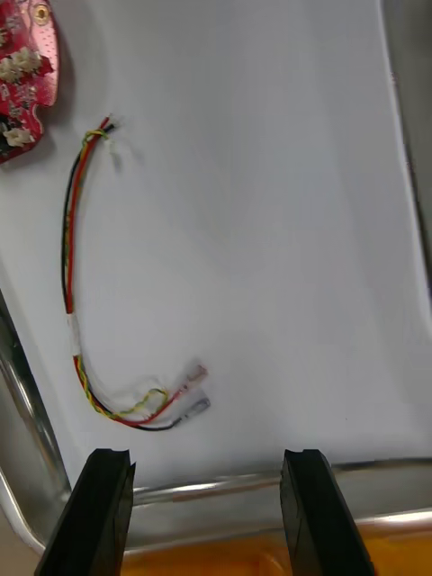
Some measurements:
### Which of the spot at pixel x=310, y=258 and the spot at pixel x=316, y=462 is at the front, depth-wise?
the spot at pixel x=316, y=462

### Which of the spot at pixel x=129, y=397 and the spot at pixel x=286, y=260 is at the front, depth-wise?
the spot at pixel x=286, y=260

### Which of the spot at pixel x=243, y=4 and the spot at pixel x=366, y=382 is at the front, depth-wise?
the spot at pixel x=243, y=4

### How far away from the viewer does the spot at pixel x=103, y=359 sit? Roughly is fine. Spell it out.
nineteen centimetres

